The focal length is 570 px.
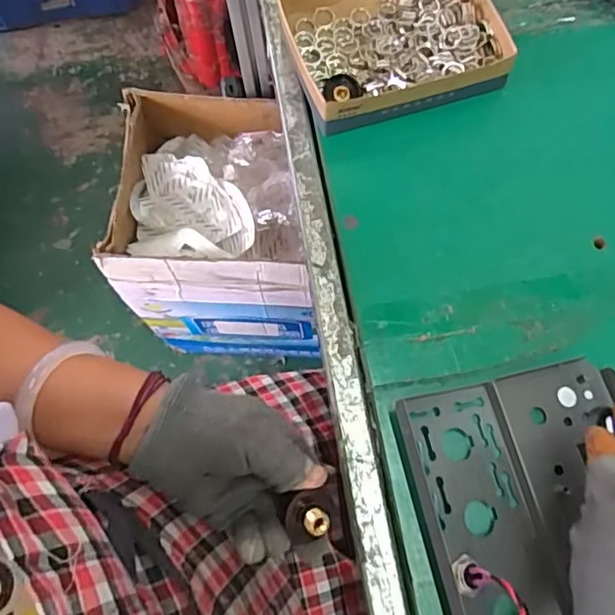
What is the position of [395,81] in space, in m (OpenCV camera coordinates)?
(0.073, -0.187, 0.450)

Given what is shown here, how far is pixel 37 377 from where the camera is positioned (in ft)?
1.182

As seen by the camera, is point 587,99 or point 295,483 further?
point 587,99

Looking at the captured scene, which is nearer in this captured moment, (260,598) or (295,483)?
(295,483)

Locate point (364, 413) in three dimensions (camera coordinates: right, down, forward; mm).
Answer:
(39, 69, 400)

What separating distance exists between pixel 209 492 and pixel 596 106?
43.0 cm

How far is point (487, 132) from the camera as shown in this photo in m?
0.468

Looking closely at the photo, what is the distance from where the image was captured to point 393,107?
44.7 cm

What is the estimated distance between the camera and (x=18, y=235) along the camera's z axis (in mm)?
1316

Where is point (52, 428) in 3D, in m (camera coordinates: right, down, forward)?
(-0.147, 0.067, 0.355)

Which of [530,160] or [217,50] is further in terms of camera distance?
[217,50]

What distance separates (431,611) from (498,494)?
0.077 meters

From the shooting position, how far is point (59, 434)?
1.169 feet

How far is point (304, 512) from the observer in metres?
0.352

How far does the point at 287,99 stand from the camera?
48.0cm

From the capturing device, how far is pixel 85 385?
359 millimetres

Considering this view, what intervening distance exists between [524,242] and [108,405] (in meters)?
0.312

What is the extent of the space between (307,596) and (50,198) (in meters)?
1.121

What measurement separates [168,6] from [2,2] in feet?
1.617

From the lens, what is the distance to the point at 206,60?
113.9cm

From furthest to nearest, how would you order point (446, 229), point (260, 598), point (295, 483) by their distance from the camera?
1. point (446, 229)
2. point (260, 598)
3. point (295, 483)

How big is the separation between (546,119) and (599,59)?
3.45 inches

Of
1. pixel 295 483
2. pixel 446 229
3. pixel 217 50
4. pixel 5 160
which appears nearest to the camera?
pixel 295 483
